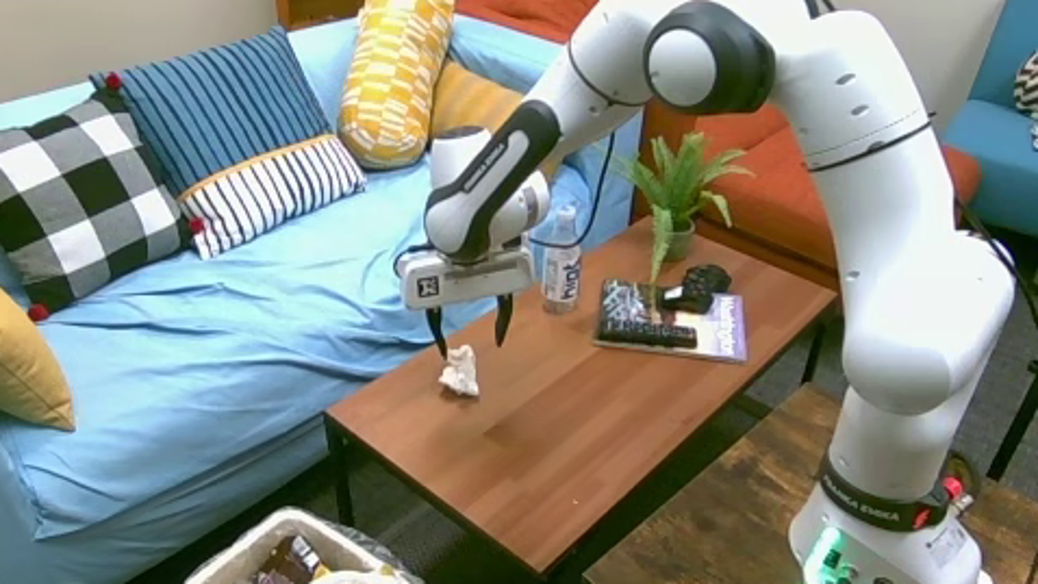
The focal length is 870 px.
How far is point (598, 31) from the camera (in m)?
0.886
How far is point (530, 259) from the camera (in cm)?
125.5
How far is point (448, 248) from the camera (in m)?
1.063
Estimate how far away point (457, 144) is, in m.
1.124
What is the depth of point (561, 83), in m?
0.930
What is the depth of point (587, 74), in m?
0.910
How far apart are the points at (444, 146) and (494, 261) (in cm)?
19.4
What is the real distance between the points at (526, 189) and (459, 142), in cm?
11.2
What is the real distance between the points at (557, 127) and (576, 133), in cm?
2.4
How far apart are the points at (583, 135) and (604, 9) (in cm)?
13.3
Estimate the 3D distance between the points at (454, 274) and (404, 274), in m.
0.073
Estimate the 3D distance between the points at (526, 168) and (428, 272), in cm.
30.5
